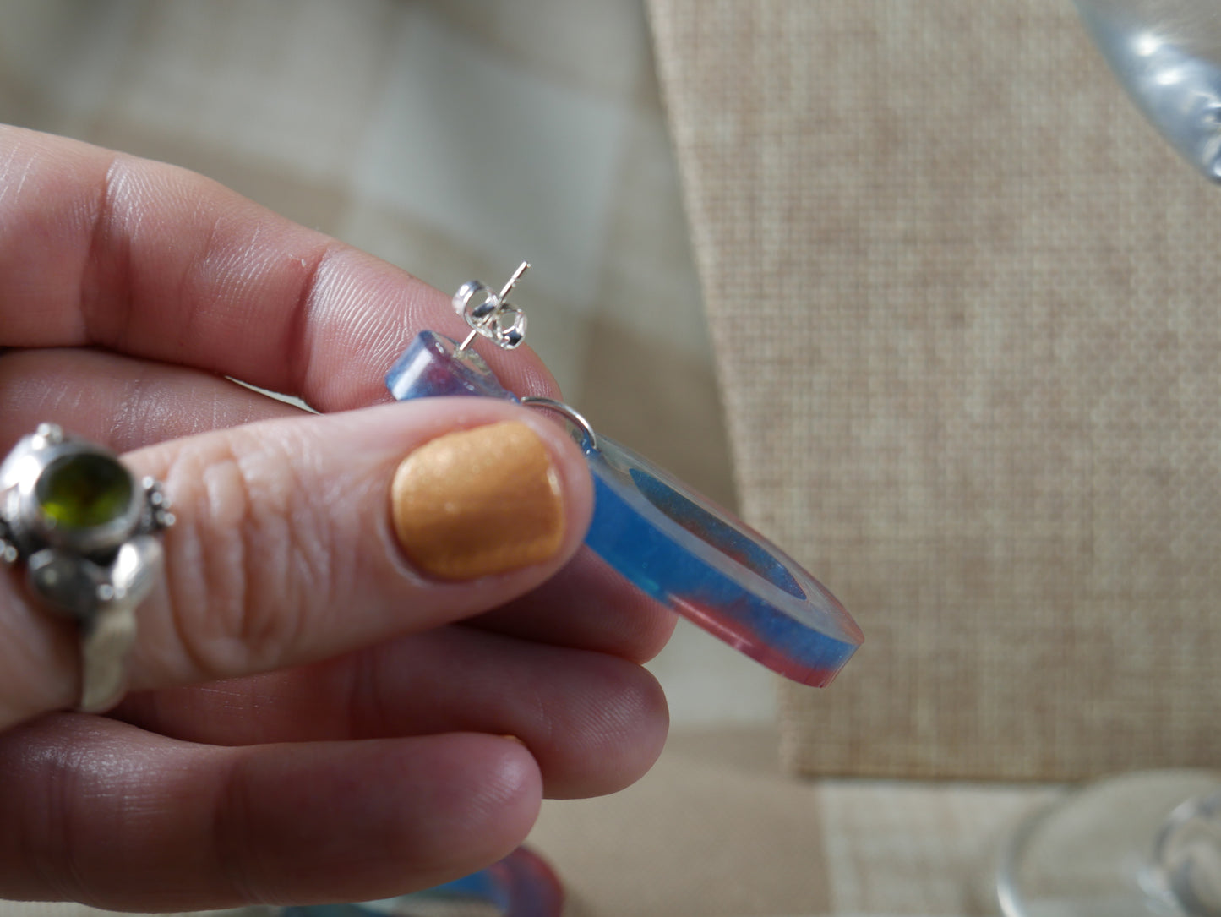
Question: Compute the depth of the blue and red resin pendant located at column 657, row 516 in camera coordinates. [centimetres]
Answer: Its depth is about 12.9 cm.

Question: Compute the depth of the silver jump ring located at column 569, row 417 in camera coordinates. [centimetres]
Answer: Its depth is about 14.6 cm.

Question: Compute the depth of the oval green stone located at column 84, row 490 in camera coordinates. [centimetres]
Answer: Its depth is about 11.2 cm.

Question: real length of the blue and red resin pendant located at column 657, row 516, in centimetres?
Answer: Roughly 4.0 cm.

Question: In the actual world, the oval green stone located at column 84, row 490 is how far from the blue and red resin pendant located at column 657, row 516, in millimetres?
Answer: Roughly 41 mm.

